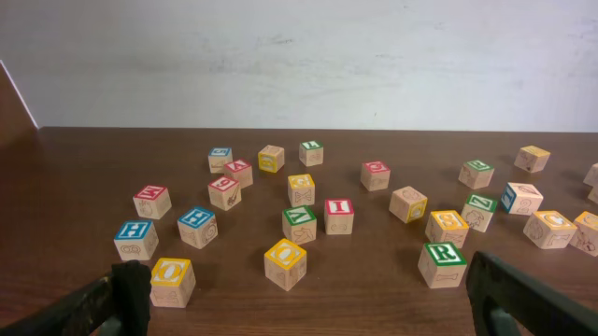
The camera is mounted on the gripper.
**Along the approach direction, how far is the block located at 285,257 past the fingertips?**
about 5.9 inches

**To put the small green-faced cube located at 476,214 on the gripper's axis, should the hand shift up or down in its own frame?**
down

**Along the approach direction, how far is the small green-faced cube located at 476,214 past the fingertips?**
about 8.9 inches

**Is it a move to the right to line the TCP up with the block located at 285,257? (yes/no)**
no

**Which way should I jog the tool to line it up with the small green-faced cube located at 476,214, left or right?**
right

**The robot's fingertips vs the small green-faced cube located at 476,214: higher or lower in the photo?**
lower

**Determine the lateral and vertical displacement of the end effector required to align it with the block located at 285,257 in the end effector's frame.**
0.5 inches left / 5.1 inches down

